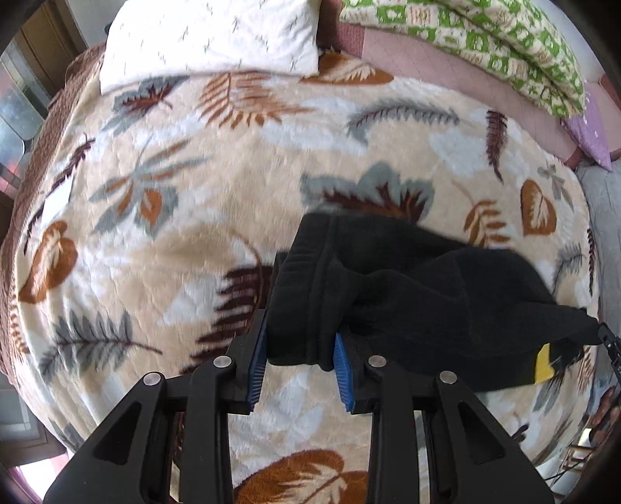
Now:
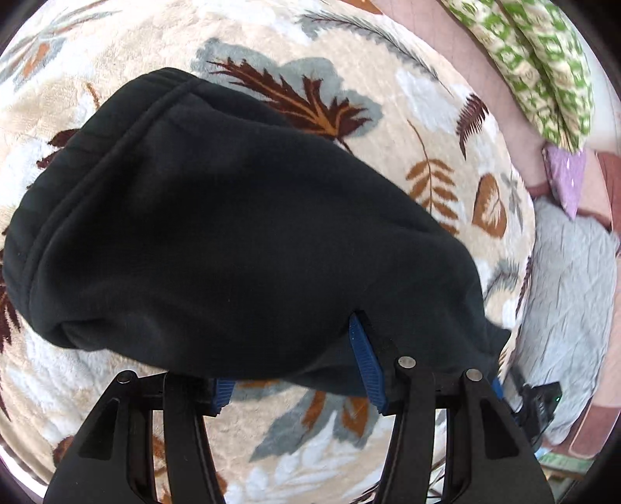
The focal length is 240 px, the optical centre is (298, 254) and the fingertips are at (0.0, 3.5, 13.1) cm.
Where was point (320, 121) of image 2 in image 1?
[397, 218]
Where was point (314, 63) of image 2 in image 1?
[376, 171]
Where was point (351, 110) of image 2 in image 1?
[413, 198]
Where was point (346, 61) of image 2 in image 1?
[394, 155]
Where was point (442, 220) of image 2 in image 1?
[497, 247]
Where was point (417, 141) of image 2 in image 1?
[463, 196]
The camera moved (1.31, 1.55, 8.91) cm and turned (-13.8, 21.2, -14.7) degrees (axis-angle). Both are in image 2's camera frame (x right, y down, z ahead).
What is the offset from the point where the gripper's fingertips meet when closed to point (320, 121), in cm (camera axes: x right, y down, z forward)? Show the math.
Same point in image 1: (397, 218)
Lens distortion: too large to triangulate
Estimated depth ≈ 14.5 cm
Right of the camera ≈ 1.4 cm
Down from the camera ≈ -9.1 cm
From the fingertips = (right, down, depth) - fingertips = (1.4, -9.1, 14.5) - (0.0, 3.5, 13.1) = (1.4, -12.6, 1.4) cm
Is that point where the fingertips would close? no
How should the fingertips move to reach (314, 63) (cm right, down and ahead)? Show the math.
Same point in image 1: (376, 171)
Lens distortion: too large to triangulate
Estimated depth ≈ 14.4 cm
Right of the camera ≈ 1.2 cm
Down from the camera ≈ -15.0 cm
From the fingertips = (right, down, depth) - fingertips = (1.2, -15.0, 14.4) - (0.0, 3.5, 13.1) = (1.2, -18.5, 1.3) cm
Is that point where the fingertips would close? no
